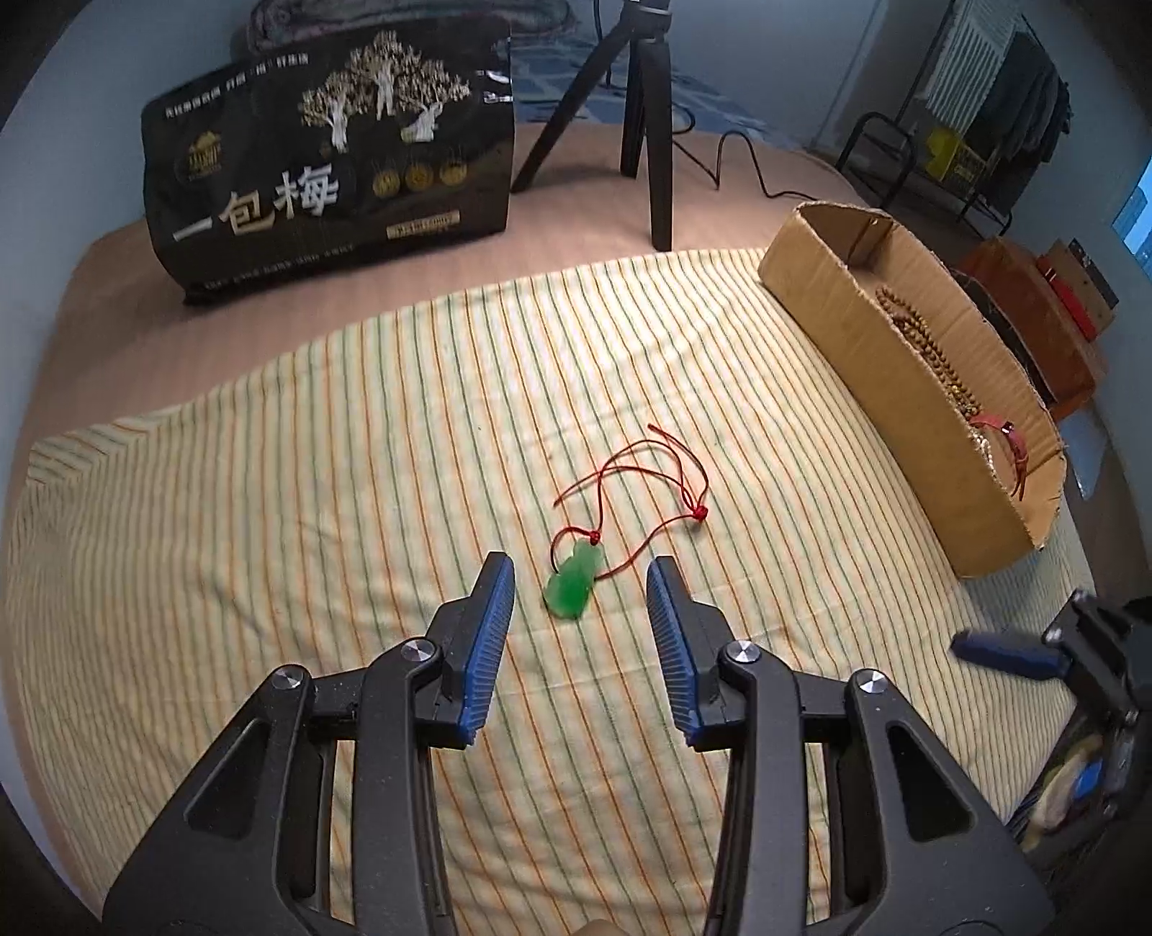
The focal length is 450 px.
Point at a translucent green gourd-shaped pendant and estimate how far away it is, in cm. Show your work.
Location: (569, 586)
Edges: (556, 616), (590, 542)
Span in the image = √((590 - 556)² + (616 - 542)²) = 81 px
True span ≈ 3.2 cm
Depth = focal length · true span / span in the image = 450 · 3.2 / 81 = 17.8 cm
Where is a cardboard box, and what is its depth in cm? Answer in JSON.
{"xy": [826, 264], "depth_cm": 21.3}
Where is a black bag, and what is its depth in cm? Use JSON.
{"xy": [358, 144], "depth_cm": 18.3}
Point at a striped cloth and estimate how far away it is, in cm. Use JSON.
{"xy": [302, 511], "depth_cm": 16.2}
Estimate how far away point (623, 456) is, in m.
0.20
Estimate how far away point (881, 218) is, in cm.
27.3
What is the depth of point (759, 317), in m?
0.26
